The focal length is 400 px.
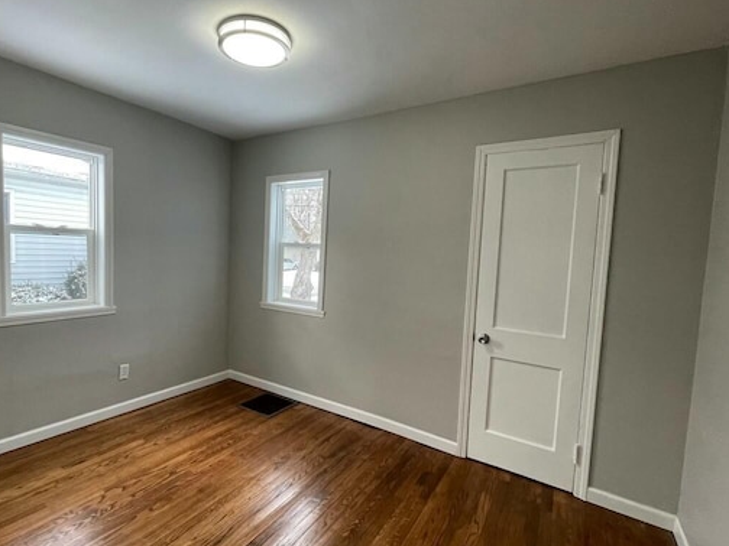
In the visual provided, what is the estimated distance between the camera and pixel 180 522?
1.91 metres

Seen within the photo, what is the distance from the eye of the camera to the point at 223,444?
8.82 ft

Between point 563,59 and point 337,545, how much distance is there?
9.05 feet

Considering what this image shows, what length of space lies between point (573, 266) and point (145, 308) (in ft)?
10.3

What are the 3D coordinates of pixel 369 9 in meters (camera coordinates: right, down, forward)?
(0.01, -1.20, 1.85)

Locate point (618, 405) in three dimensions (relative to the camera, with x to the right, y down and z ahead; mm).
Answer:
(1396, 742, 2348)

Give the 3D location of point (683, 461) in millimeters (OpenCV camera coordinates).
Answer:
(1626, 977, 2198)

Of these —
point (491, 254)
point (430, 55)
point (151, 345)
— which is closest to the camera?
point (430, 55)

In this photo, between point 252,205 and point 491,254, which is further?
point 252,205

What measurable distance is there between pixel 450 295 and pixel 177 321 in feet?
7.84

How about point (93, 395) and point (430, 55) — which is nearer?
point (430, 55)

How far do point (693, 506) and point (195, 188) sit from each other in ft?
12.9

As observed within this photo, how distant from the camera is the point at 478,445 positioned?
9.04 ft

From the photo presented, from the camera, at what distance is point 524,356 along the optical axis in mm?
2592

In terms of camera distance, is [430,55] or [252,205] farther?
[252,205]

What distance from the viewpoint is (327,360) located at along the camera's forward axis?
339cm

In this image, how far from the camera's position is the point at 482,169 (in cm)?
270

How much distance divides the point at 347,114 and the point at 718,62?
2.12m

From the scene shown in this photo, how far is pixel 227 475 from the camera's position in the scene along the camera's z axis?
7.66 feet

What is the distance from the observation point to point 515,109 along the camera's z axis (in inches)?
103

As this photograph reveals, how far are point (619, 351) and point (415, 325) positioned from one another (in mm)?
1213

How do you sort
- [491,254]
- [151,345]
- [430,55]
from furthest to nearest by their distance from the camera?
[151,345]
[491,254]
[430,55]

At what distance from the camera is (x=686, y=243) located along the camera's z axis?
2.20m
